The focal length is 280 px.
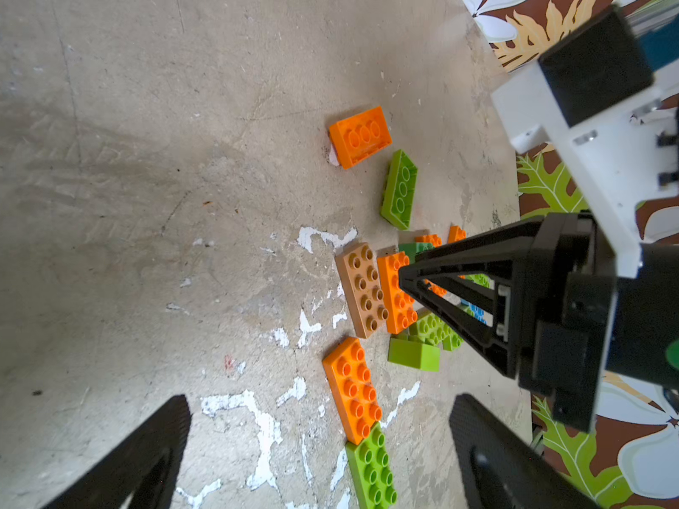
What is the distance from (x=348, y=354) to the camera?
0.207 metres

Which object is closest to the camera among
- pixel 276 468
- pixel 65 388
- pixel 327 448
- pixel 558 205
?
pixel 65 388

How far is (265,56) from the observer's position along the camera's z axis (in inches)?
7.10

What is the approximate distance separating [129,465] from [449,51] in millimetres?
503

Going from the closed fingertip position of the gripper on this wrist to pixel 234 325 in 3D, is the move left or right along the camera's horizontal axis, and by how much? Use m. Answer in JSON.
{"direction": "left", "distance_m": 0.053}

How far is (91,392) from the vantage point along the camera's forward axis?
0.110 metres

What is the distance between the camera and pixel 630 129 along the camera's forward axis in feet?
0.395

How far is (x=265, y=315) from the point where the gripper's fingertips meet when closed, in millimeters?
85

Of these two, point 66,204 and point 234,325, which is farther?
point 234,325

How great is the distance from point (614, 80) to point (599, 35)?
16 millimetres

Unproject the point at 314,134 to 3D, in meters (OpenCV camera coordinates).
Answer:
(-0.019, -0.083, 0.207)

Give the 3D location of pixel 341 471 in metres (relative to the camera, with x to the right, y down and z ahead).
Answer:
(0.001, 0.147, 0.210)

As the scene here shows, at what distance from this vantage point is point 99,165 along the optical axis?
4.56 inches

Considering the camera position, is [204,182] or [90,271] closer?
[90,271]

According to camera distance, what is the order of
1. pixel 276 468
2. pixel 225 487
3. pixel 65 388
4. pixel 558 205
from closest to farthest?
pixel 65 388, pixel 225 487, pixel 276 468, pixel 558 205

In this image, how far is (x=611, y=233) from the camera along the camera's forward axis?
4.54 inches

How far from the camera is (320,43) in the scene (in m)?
0.218

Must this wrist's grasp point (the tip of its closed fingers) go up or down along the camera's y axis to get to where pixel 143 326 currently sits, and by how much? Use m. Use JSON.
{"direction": "up", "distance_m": 0.019}

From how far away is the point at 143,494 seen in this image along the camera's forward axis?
3.00 inches

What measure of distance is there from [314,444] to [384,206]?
17.9cm

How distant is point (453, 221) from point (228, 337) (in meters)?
0.315

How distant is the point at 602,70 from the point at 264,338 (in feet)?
0.623

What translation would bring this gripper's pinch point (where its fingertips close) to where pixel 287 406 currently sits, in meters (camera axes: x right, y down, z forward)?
(-0.028, 0.040, 0.082)

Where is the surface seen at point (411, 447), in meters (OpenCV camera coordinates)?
(0.067, 0.170, 0.275)

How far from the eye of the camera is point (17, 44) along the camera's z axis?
0.327 feet

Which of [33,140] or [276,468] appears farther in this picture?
[276,468]

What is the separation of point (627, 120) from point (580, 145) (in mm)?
19
